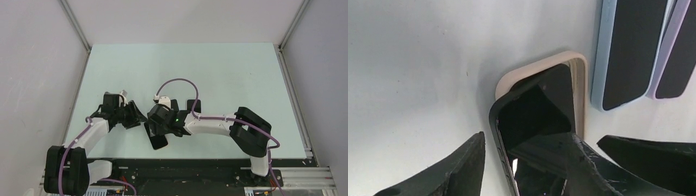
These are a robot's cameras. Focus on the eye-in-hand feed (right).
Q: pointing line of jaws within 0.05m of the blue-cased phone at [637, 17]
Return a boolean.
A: False
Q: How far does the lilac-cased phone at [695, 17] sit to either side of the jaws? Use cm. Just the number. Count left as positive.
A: -17.3
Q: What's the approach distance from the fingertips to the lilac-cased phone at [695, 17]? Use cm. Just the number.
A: 16.8
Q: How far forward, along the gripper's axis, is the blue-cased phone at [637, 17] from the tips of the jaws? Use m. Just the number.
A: 0.118
